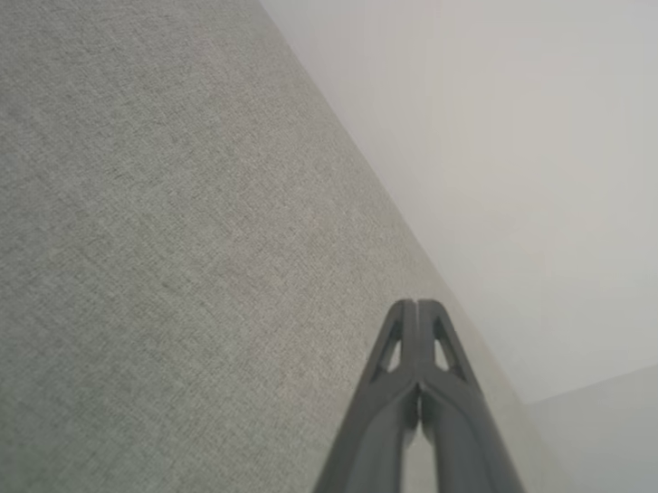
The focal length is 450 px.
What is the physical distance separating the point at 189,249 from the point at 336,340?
100mm

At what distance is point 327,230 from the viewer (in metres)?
0.316

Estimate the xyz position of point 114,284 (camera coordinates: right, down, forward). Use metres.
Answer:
(-0.082, 0.014, 0.191)

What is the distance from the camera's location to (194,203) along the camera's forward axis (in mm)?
237

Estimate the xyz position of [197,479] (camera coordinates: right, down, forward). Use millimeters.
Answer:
(-49, 89, 183)

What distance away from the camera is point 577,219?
1.997 feet

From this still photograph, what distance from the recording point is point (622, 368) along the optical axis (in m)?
0.725

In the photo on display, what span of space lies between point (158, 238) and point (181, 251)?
0.037ft

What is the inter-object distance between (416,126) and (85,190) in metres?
0.500

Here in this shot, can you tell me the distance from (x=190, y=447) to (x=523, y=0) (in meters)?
0.566

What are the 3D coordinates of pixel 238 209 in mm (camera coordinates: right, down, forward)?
(-48, -21, 258)

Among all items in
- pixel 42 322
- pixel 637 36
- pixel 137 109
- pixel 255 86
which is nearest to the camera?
pixel 42 322

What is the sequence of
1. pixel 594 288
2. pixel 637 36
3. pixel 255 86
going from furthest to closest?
pixel 594 288
pixel 637 36
pixel 255 86

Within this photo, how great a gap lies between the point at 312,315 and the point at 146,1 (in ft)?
0.688

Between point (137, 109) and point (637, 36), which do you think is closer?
point (137, 109)

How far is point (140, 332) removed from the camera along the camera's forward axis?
190 mm

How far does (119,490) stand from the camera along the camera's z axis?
16.4cm

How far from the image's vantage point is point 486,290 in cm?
73.1

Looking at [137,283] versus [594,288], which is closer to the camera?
[137,283]

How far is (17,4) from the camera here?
21.2 cm

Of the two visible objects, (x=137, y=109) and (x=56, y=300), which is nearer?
(x=56, y=300)

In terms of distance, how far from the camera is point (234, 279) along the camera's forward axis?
234 mm

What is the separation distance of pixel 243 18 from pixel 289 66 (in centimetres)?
5.1
